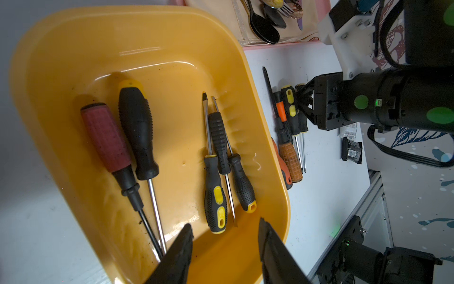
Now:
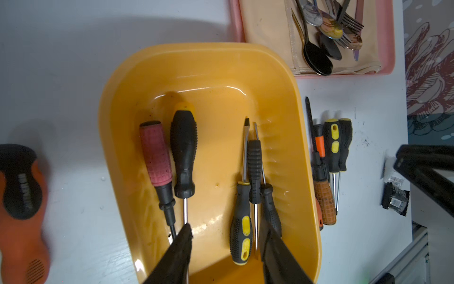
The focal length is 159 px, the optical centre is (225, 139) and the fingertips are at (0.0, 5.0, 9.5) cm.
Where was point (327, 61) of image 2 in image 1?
[273, 30]
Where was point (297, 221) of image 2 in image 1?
[267, 183]
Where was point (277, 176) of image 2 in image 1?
[242, 144]
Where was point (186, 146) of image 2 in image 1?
[139, 124]
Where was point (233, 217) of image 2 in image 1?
[205, 191]
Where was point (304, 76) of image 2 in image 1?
[254, 46]
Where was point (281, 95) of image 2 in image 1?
[229, 63]
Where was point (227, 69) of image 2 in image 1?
[171, 41]
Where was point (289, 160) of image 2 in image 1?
[248, 126]
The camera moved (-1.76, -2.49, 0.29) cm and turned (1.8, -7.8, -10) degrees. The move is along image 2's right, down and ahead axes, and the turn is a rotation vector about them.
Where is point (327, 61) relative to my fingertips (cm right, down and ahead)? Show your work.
In image 1: (273, 30)
Lens distortion: small, but non-square pixels can throw off triangulation
Depth ≈ 24.0 cm
Right of the camera ≈ 15.3 cm
Down from the camera ≈ -11.0 cm
Offset = (right, down, depth) - fingertips = (15.3, -11.0, 24.0) - (0.0, 5.0, 9.5) = (15.3, -16.0, 14.5) cm
Between the fingers? no
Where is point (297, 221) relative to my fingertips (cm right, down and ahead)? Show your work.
In image 1: (267, 183)
Lens distortion: small, but non-square pixels can throw off triangulation
Depth ≈ 18.2 cm
Right of the camera ≈ 8.2 cm
Down from the camera ≈ 8.8 cm
Offset = (right, down, depth) - fingertips = (8.2, 8.8, 18.2) - (0.0, 5.0, 9.5) = (8.2, 3.8, 8.7) cm
Between the fingers? no
